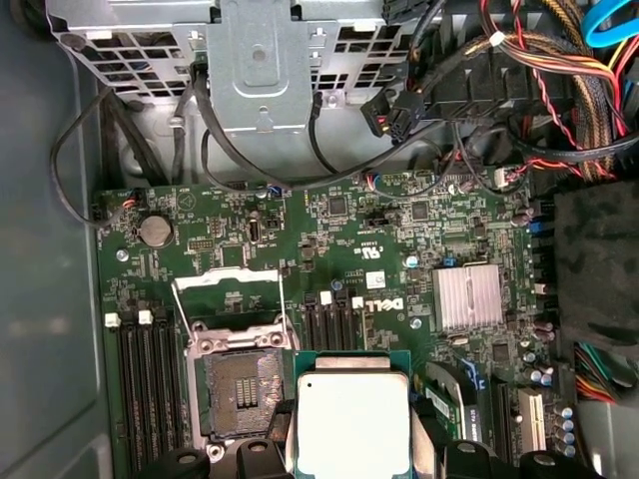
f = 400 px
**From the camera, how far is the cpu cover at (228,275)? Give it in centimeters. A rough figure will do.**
27

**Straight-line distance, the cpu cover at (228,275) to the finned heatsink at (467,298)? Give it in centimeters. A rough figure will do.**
17

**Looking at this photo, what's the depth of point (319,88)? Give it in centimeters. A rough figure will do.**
28

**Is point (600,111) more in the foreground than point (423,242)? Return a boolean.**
true

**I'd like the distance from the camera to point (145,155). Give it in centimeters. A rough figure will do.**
27

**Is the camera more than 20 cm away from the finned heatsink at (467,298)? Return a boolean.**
true

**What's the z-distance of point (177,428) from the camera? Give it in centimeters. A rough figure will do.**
26

